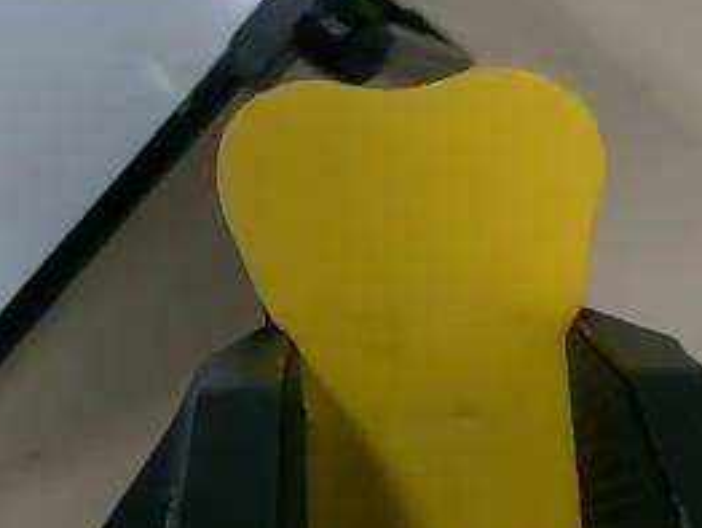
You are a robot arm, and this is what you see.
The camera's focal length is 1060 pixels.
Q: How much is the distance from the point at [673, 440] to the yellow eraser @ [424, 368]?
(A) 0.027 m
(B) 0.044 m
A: (A) 0.027 m
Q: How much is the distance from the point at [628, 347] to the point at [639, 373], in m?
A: 0.006 m
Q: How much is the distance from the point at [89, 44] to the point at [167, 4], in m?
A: 0.016 m
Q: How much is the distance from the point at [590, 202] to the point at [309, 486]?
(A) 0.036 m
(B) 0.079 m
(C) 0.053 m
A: (A) 0.036 m
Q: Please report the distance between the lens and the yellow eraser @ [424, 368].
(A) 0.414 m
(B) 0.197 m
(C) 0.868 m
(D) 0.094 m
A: (D) 0.094 m
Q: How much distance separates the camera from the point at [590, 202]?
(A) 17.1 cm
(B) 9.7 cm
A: (B) 9.7 cm
